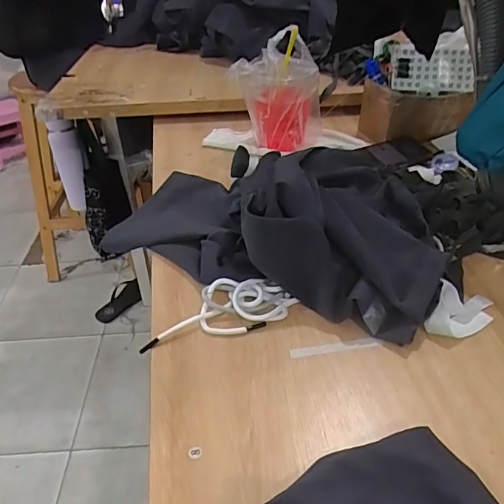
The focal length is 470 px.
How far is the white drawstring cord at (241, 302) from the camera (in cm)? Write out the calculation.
Opposite edges: (145, 345), (287, 316)
Physical size ≈ 16.1 cm
Size in the image = sqrt((287 - 145)^2 + (345 - 316)^2) = 145 px
Depth = focal length * physical size / size in the image = 470 * 16.1 / 145 = 52.2 cm
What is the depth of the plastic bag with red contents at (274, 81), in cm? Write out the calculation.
Opposite edges: (269, 39), (310, 143)
Physical size ≈ 19.4 cm
Size in the image = sqrt((310 - 269)^2 + (143 - 39)^2) = 112 px
Depth = focal length * physical size / size in the image = 470 * 19.4 / 112 = 81.4 cm
